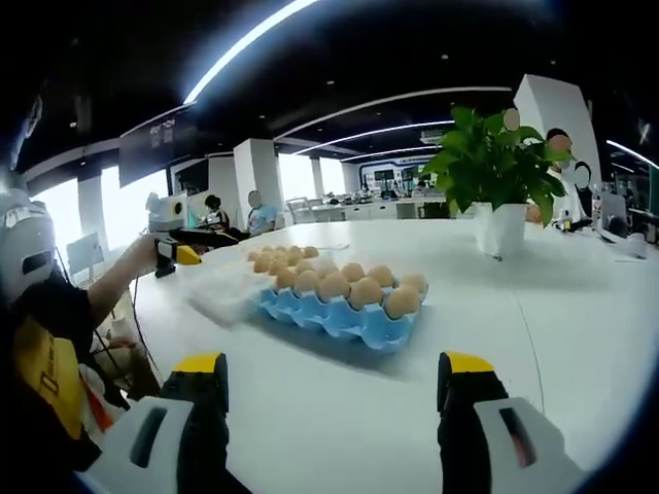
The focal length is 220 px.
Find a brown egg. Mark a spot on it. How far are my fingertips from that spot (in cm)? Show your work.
Where the fingertips would meet: at (350, 341), depth ≈ 12.8 cm
Brown egg: at (367, 292), depth ≈ 25.2 cm
Forward = object depth - fingertip depth = 25.2 - 12.8 = 12.4 cm
Right of the fingertips ≈ 2.9 cm
Down from the fingertips ≈ -0.9 cm
Distance = √(forward² + right² + down²) = √(12.4² + 2.9² + (-0.9)²) = 12.8 cm
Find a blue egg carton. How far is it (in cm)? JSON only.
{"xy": [385, 334], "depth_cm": 21.7}
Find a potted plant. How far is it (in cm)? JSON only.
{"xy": [492, 162], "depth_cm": 32.5}
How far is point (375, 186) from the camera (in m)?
5.302
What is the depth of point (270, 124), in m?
3.536
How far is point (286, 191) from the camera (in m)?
5.328
